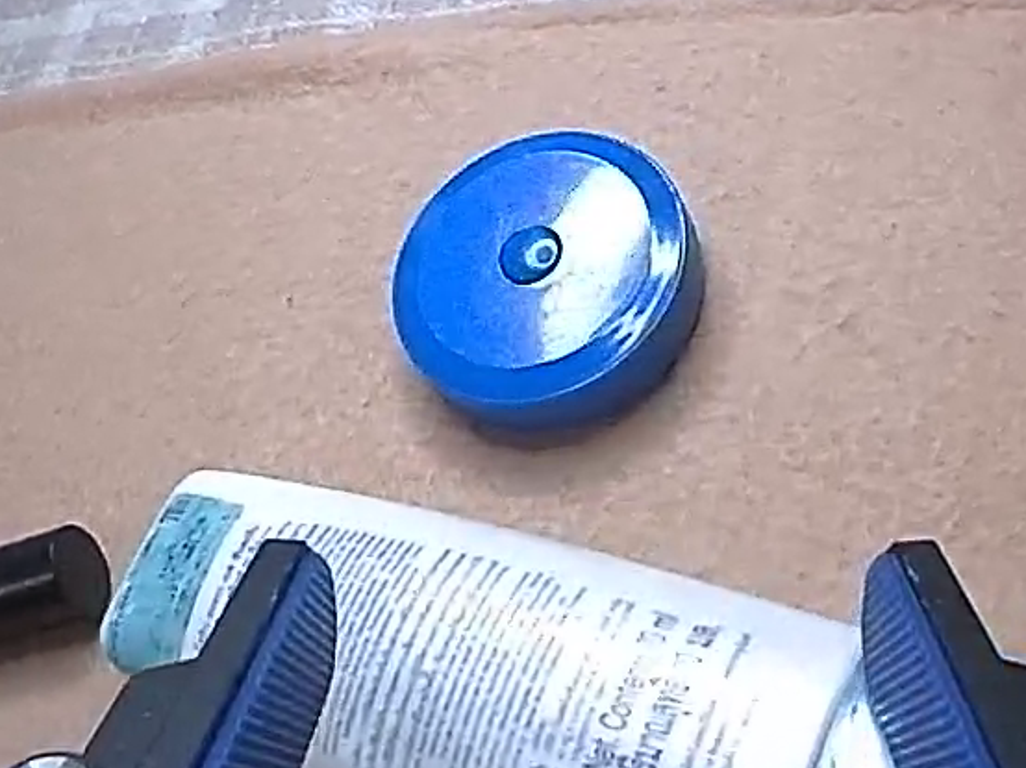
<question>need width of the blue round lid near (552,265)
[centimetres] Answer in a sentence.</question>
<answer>The breadth of the blue round lid near (552,265) is about 4.8 centimetres.</answer>
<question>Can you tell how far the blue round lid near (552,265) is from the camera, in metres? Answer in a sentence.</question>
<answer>The blue round lid near (552,265) lies at roughly 0.178 metres from the camera.</answer>
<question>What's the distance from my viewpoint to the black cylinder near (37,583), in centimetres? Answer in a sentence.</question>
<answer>Seen from the camera, the black cylinder near (37,583) lies at a depth of 17.7 centimetres.</answer>
